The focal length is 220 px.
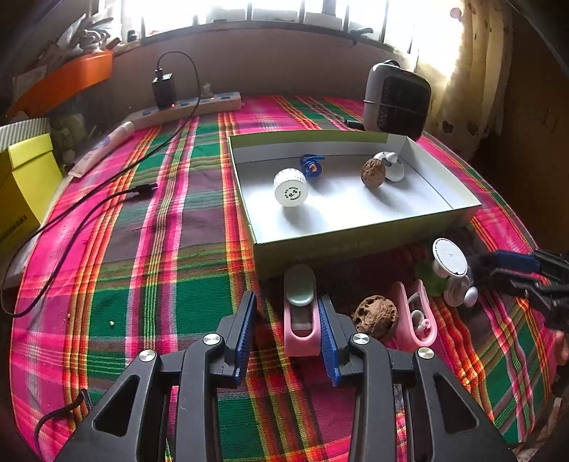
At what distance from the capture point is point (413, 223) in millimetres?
137

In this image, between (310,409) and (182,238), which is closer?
(310,409)

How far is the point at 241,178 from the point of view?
0.670 ft

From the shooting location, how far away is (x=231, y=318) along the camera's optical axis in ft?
0.310

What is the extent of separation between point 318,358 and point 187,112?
17.27 inches

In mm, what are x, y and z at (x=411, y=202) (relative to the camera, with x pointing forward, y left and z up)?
(202, -135, 41)

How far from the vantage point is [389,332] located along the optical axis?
0.098 meters

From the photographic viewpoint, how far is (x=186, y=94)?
42.3 cm

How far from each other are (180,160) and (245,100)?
0.304 meters

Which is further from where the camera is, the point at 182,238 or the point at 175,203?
the point at 175,203

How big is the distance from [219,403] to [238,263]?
9.0 cm

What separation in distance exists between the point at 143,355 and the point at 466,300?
0.595 ft

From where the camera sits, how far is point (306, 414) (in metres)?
0.087

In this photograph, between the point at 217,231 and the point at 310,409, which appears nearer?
the point at 310,409

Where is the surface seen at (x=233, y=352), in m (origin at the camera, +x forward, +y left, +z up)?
(0.073, 0.019, -0.041)

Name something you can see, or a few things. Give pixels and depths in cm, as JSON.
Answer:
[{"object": "box", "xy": [356, 242], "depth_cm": 13.2}, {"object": "pink clip", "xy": [301, 320], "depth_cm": 10.1}, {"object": "worktop", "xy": [160, 249], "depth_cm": 14.8}]

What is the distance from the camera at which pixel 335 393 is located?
3.73 inches

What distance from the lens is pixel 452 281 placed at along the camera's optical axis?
0.118 metres
